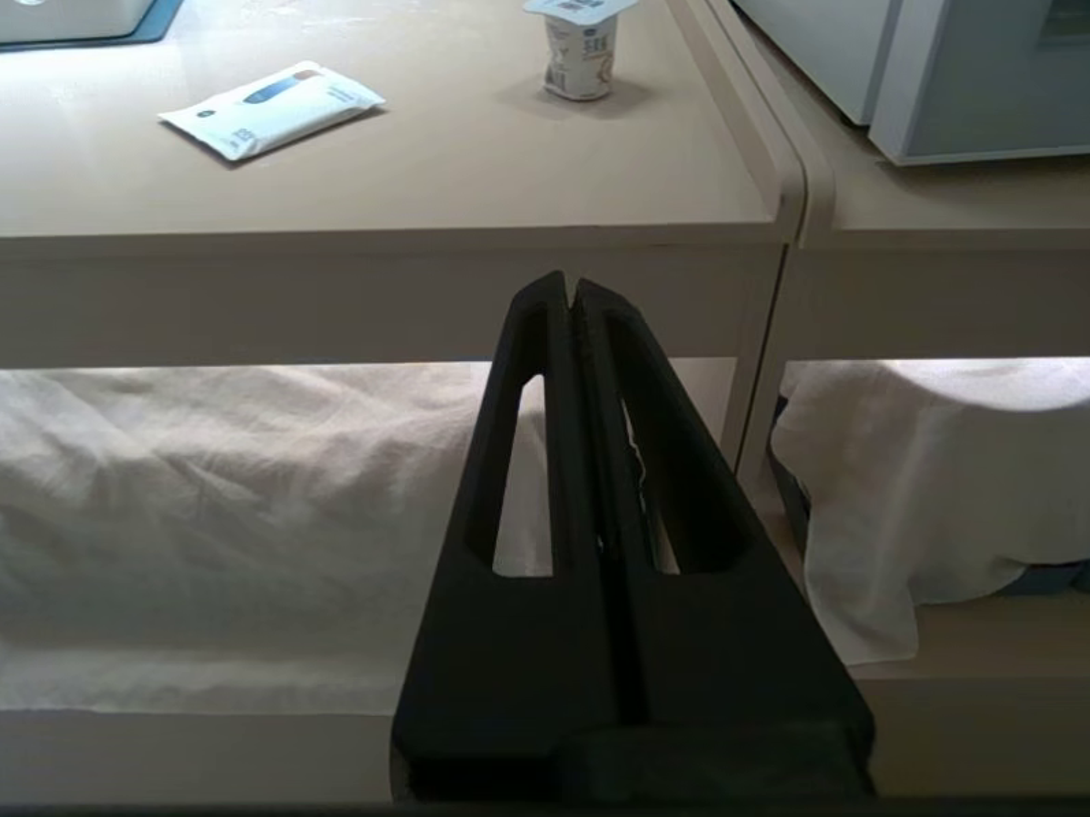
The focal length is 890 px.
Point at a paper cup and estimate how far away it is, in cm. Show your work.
Position in the image: (580, 44)
Opposite edges: (580, 100), (581, 26)
Size in the image = sqrt((581 - 580)^2 + (100 - 26)^2) = 74 px
True size ≈ 4.9 cm
Distance from the camera = focal length * true size / size in the image = 890 * 4.9 / 74 = 58.9 cm
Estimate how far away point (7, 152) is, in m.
0.572
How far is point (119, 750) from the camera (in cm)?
87.1
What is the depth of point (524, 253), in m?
0.501
